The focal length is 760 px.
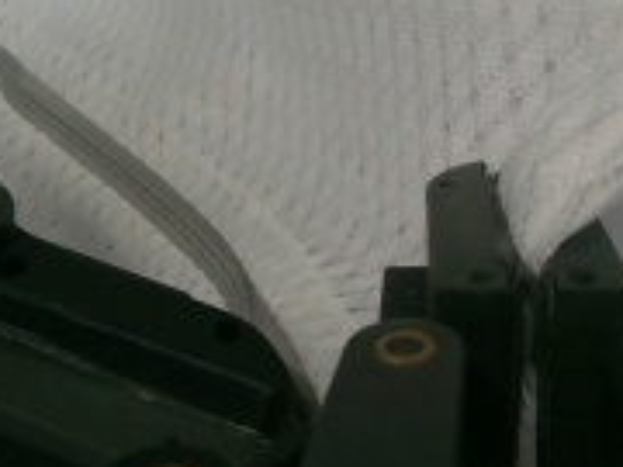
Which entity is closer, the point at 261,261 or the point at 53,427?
the point at 53,427

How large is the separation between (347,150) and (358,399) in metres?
0.088

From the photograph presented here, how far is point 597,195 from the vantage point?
0.090 meters

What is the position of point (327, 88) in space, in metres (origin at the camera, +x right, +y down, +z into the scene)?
(0.004, -0.031, 0.158)

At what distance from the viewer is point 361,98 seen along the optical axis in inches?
5.86

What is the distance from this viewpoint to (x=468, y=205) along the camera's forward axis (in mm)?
91

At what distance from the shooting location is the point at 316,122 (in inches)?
6.17

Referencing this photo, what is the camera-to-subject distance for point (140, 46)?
197 mm

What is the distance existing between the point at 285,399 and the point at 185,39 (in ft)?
0.386

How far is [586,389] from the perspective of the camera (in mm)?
75

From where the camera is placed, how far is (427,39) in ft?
0.451

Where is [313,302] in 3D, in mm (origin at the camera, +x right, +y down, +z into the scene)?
(1, 12, 134)

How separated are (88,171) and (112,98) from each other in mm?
20

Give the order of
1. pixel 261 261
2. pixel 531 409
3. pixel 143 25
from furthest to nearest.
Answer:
pixel 143 25, pixel 261 261, pixel 531 409

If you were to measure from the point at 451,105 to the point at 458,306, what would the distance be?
2.41 inches

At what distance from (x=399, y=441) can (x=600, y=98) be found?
6.3 centimetres

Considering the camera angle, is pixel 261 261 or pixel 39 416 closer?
pixel 39 416

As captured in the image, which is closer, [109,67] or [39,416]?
[39,416]

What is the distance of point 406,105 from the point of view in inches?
5.44

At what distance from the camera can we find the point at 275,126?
165 mm

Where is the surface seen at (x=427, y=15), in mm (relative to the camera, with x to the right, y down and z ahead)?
(22, -41, 138)

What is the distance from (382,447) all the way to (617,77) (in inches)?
2.66

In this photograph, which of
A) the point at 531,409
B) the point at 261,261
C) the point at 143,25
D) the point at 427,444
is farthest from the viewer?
the point at 143,25
